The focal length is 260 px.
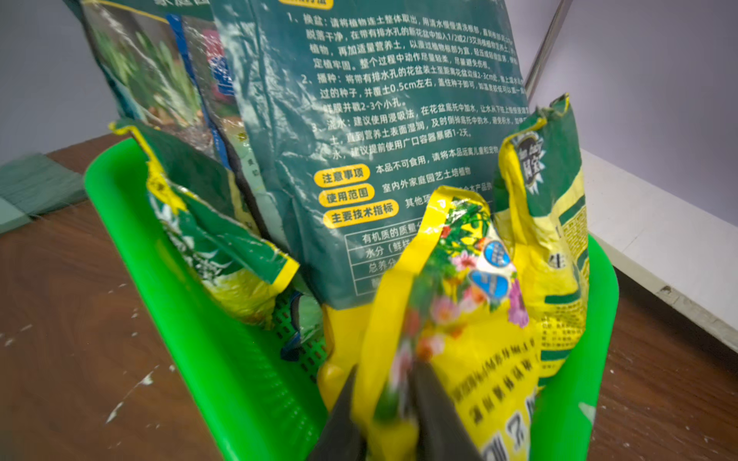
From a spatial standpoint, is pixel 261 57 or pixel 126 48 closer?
pixel 261 57

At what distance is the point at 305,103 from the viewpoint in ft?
0.408

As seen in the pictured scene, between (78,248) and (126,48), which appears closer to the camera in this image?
(126,48)

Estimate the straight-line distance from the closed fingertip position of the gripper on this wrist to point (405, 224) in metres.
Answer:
0.068

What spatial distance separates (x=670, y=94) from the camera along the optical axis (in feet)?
1.296

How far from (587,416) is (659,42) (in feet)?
1.738

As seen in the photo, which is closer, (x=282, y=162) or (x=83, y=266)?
(x=282, y=162)

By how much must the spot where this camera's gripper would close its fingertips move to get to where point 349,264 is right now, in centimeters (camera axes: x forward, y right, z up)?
(3.4, -1.8, 3.5)

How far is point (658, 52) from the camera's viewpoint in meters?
0.383

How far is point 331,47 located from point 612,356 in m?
0.352

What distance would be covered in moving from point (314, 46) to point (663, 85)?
556 millimetres

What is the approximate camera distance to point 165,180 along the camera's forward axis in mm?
106

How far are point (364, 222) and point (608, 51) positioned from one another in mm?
537

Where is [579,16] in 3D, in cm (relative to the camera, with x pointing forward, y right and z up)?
(41.4, 32.7, 32.2)

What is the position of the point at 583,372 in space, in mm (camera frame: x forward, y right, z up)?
(143, 115, -73)

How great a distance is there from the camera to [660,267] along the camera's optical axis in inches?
10.01

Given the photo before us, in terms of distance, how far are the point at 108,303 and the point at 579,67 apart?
709 millimetres

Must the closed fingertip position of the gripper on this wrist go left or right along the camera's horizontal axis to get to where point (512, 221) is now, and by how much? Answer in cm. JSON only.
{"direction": "right", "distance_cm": 5.8}

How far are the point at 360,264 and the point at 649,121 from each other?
1.867 feet

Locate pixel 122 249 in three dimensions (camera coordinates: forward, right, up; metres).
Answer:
(0.130, -0.128, -0.008)

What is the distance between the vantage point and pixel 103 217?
0.141 m

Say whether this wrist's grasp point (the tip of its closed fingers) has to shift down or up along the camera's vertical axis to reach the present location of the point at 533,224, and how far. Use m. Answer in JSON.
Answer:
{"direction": "up", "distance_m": 0.054}

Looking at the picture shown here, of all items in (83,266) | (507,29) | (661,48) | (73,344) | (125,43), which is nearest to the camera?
(125,43)

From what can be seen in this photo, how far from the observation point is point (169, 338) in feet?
0.349

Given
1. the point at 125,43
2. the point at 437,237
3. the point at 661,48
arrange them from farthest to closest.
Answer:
the point at 661,48, the point at 125,43, the point at 437,237

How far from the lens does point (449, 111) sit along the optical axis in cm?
14.6

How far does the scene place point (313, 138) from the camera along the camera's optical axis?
0.126 m
